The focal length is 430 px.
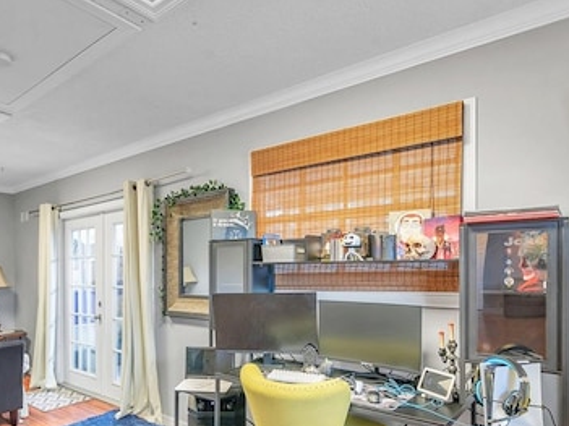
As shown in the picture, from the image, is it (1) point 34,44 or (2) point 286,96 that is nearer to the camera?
(1) point 34,44

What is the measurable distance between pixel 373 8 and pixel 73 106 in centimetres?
205

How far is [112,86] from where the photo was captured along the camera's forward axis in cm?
272

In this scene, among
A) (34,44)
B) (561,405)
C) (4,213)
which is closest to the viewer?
(561,405)

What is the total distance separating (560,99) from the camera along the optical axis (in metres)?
2.11

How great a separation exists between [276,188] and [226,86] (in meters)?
0.72

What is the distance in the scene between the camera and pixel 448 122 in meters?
2.35

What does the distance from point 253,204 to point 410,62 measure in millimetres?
1284

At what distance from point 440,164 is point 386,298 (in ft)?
2.50

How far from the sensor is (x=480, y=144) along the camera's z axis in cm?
228

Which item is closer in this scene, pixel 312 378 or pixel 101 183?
pixel 312 378

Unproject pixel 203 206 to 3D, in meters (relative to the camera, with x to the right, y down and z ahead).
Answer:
(-0.65, -0.04, 3.35)

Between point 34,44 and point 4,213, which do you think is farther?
point 4,213

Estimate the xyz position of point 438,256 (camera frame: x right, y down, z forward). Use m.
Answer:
(0.74, 0.23, 2.19)

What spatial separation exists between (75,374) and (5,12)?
3.93 metres

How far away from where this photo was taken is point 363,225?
8.37ft

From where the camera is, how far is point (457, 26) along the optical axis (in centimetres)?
230

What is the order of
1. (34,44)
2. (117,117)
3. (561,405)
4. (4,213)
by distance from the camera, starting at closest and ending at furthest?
(561,405) → (34,44) → (117,117) → (4,213)

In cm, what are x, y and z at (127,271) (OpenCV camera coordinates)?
(-143, 53, 373)

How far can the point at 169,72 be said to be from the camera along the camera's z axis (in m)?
2.58

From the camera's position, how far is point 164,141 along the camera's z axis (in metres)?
3.69

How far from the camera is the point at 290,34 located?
89.6 inches

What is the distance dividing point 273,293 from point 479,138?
1337 millimetres
